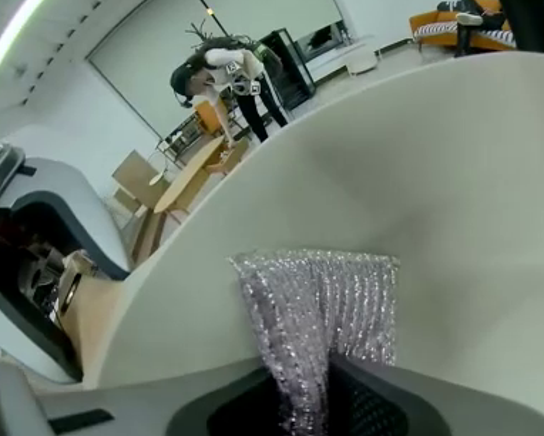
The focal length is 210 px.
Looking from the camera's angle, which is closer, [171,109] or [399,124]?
[399,124]

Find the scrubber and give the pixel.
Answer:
(316, 312)

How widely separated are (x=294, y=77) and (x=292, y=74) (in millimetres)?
47

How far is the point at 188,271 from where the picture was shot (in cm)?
9.1

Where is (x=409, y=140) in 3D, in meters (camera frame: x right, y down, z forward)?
(0.057, -0.036, 0.080)

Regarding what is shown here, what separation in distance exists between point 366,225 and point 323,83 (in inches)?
146.98

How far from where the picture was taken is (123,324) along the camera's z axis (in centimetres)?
8.4

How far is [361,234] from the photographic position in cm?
10.2

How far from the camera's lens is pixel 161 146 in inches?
132.33

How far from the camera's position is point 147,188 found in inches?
137.75

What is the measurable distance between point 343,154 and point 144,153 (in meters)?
4.075

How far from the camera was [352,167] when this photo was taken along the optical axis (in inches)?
3.50

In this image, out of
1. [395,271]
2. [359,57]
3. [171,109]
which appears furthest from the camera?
[171,109]

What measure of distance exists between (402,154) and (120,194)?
4373 mm

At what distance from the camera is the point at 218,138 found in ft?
7.576

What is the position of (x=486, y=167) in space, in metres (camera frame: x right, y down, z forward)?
(0.095, -0.028, 0.068)

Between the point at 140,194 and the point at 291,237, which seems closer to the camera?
the point at 291,237

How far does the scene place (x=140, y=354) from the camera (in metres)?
0.084
